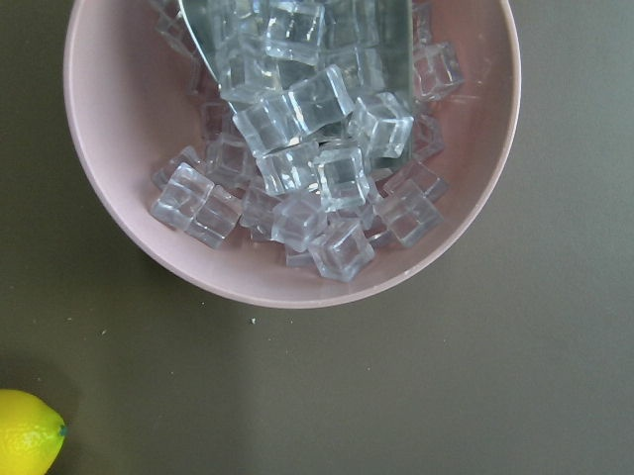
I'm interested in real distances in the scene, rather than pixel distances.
point-to-point distance point <345, 185>–point <301, 427> ... 7.3 inches
Distance (point <56, 43>, point <362, 156>) ... 8.6 inches
point <56, 43> farther than point <345, 185> by ... 2.9 inches
